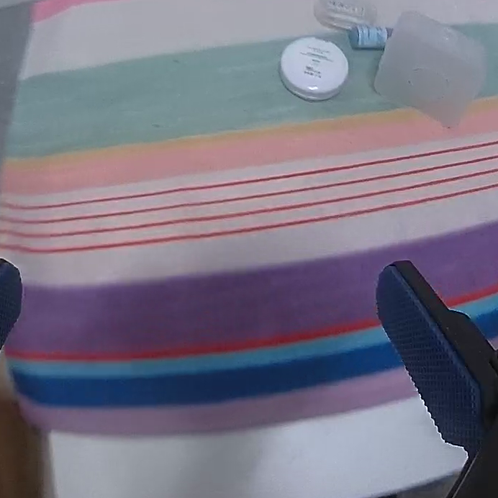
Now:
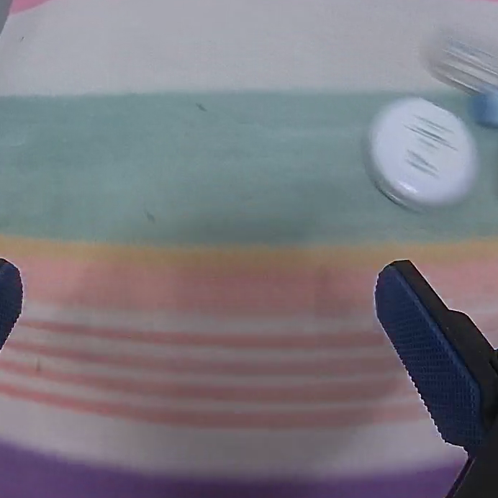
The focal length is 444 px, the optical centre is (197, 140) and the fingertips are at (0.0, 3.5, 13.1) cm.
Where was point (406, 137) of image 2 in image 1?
[303, 59]
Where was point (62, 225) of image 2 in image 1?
[99, 141]
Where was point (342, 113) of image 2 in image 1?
[265, 53]
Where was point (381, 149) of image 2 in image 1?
[288, 68]
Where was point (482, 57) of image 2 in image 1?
[353, 8]
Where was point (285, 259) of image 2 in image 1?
[241, 137]
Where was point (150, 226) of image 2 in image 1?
[156, 130]
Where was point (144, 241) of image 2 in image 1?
[154, 139]
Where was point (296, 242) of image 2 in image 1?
[246, 127]
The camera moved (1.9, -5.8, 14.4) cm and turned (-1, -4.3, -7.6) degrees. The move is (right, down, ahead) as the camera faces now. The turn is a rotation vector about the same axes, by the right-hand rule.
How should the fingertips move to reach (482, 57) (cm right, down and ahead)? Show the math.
Same point in image 1: (353, 8)
Lens distortion: too large to triangulate
Depth by eye ≈ 22.1 cm
Right of the camera ≈ 17.0 cm
Down from the camera ≈ -4.9 cm
Offset = (right, down, depth) - fingertips = (17.0, -4.9, 22.1) - (0.0, 3.5, 13.1) = (17.0, -8.4, 9.0) cm
Is that point where the fingertips would close? no
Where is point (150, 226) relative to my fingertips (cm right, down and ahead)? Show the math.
Same point in image 1: (156, 130)
Lens distortion: small
Without the rotation = (156, 130) rotated by (1, 4.3, 7.6) degrees = (192, 119)
Shift in y = 119 - 226 = -107 px
Pixels from centre = 119 - 140 = -21 px
Depth = (focal length * move down - pixels from centre * move ahead) / shift = (444 * (-5.8) - (-21) * 14.4) / (-107) = (-2575.2 - (-302.4)) / (-107) = -2272.8 / (-107) = 21.2 cm
Right of the camera = (x - centre x) * depth / focal length = (150 - 197) * 21.2 / 444 = -2.2 cm
Down from the camera = (y - centre y) * depth / focal length = (226 - 140) * 21.2 / 444 = 4.1 cm
Offset = (right, down, depth) - fingertips = (-2.2, 4.1, 21.2) - (0.0, 3.5, 13.1) = (-2.2, 0.6, 8.1) cm
Is that point where the fingertips would close? no
